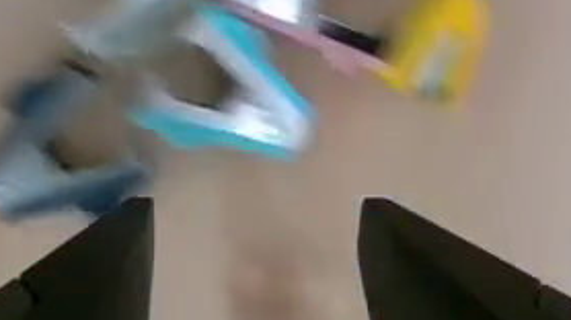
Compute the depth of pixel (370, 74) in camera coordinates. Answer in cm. 22.9 cm
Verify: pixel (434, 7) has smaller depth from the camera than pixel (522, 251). yes
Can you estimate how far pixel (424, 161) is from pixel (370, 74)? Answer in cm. 3.7 cm
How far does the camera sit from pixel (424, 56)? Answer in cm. 21.7 cm
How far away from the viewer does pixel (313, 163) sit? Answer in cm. 23.3 cm
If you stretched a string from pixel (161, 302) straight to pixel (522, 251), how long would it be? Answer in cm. 13.2 cm
